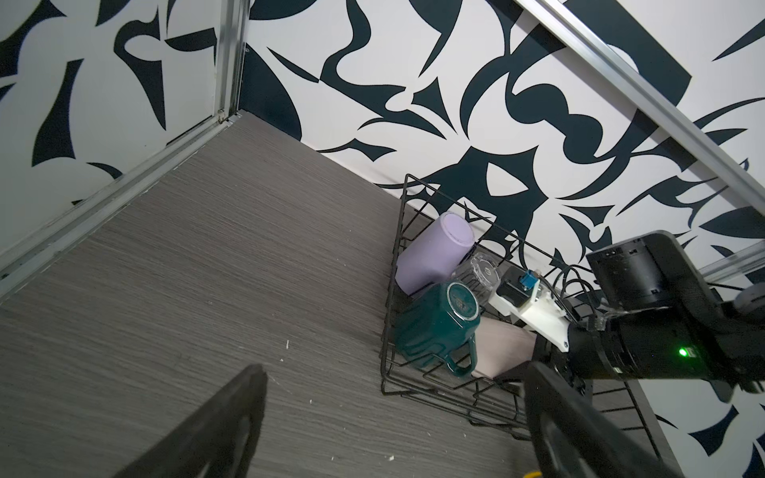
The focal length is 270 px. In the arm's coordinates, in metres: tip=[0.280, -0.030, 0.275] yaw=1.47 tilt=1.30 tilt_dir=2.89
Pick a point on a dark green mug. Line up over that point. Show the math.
Dark green mug: at (436, 324)
Where the gripper would land: (258, 473)
Error right in the picture ≈ 0.142 m
Error up in the picture ≈ 0.121 m
Picture right, in the arm's axes = (cos(yaw), sin(yaw)) = (cos(1.47), sin(1.47)) = (0.101, 0.995)
Picture up, in the arm's axes = (-sin(yaw), cos(yaw)) = (-0.995, 0.101)
Move = error right × picture right + error up × picture up = 0.142 × (0.101, 0.995) + 0.121 × (-0.995, 0.101) = (-0.106, 0.154) m
New position = tip + move = (0.280, -0.030) + (-0.106, 0.154) = (0.174, 0.124) m
Distance to move = √((-0.106)² + 0.154²) = 0.187 m
Lined up before moving (within 0.02 m)? 0.187 ≥ 0.02, so no
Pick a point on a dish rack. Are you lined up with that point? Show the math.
Dish rack: at (487, 400)
Where the gripper would land: (258, 473)
Error right in the picture ≈ 0.316 m
Error up in the picture ≈ 0.093 m
Picture right, in the arm's axes = (cos(yaw), sin(yaw)) = (cos(1.47), sin(1.47)) = (0.101, 0.995)
Picture up, in the arm's axes = (-sin(yaw), cos(yaw)) = (-0.995, 0.101)
Move = error right × picture right + error up × picture up = 0.316 × (0.101, 0.995) + 0.093 × (-0.995, 0.101) = (-0.061, 0.324) m
New position = tip + move = (0.280, -0.030) + (-0.061, 0.324) = (0.219, 0.294) m
Distance to move = √((-0.061)² + 0.324²) = 0.330 m
Lined up (within 0.02 m)? 0.330 ≥ 0.02, so no
